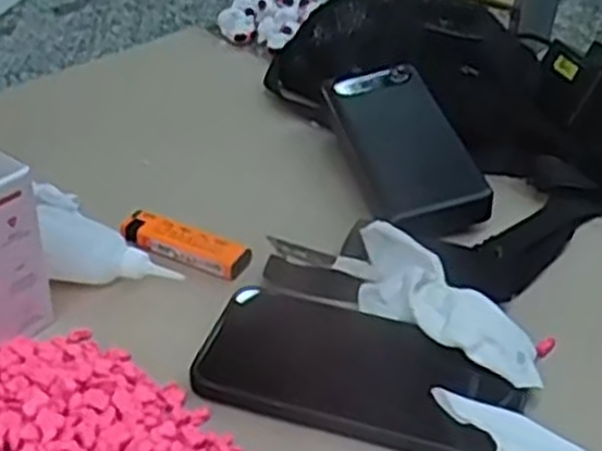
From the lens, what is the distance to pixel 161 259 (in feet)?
1.72

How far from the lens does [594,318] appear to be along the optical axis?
0.50 meters

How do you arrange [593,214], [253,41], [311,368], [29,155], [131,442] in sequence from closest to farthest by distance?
[131,442] → [311,368] → [593,214] → [29,155] → [253,41]

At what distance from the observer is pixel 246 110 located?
0.68 meters

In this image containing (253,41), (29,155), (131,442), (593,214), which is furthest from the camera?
(253,41)

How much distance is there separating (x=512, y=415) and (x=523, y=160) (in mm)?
246

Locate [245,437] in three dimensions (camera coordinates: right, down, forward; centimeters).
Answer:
(-2.7, 10.4, 42.9)

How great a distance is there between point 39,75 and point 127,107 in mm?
88

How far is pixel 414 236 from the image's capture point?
509mm

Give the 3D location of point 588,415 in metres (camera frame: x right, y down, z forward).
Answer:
(0.156, 0.104, 0.468)

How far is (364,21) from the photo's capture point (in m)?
0.68

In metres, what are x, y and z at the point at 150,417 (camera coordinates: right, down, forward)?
(-0.068, 0.087, 0.396)

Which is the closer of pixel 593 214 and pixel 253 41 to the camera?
pixel 593 214

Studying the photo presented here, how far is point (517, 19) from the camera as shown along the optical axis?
2.630 feet

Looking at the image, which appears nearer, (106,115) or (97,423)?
(97,423)

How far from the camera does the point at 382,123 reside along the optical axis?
0.60 metres

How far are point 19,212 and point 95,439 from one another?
122 millimetres

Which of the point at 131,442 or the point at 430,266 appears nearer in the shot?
the point at 131,442

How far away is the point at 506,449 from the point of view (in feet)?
1.27

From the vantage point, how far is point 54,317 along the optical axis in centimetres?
48.5

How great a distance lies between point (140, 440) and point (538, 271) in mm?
268

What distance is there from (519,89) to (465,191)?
0.12m

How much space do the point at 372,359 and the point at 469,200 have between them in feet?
0.47
